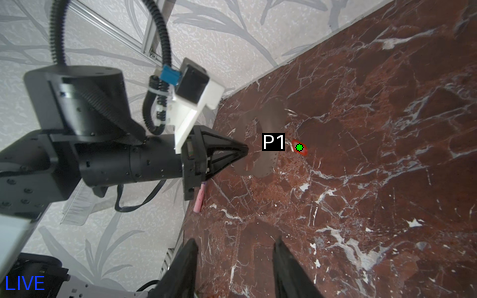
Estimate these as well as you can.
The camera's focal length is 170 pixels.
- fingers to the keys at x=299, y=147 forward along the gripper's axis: 28.6 cm.
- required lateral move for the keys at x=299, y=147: Right.
